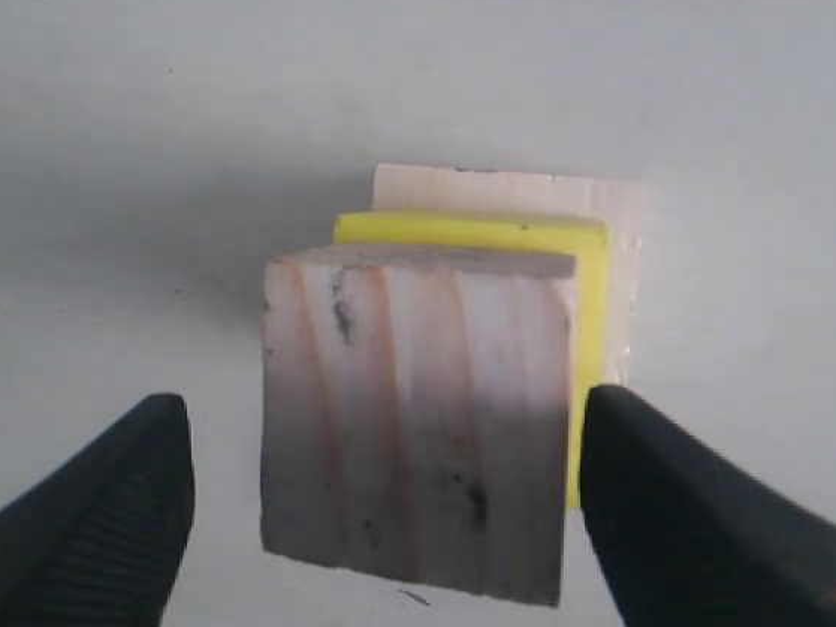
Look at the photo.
The small cube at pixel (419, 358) sits 16 mm from the gripper's fingertips.
